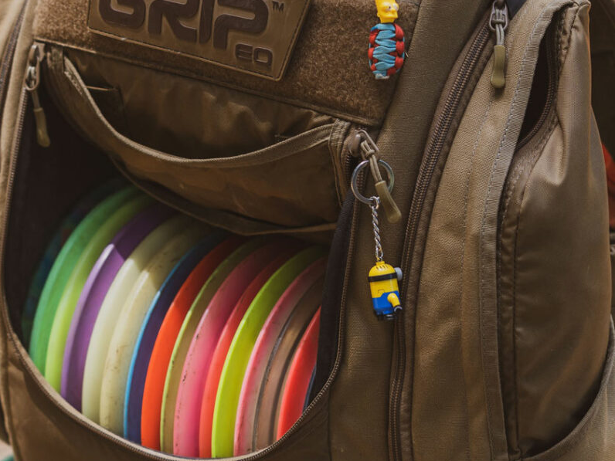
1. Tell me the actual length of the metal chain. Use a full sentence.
Based on the photo, the length of the metal chain is estimated at 4.3 cm.
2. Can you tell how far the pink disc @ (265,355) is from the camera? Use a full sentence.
From the viewpoint of this photo, the pink disc @ (265,355) is 98.1 cm away.
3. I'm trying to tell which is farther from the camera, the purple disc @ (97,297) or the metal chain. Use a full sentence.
Comparing how far the purple disc @ (97,297) and the metal chain are from the camera, the farther is the purple disc.
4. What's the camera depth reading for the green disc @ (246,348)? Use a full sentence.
In this image, the depth of the green disc @ (246,348) is roughly 99.2 cm.
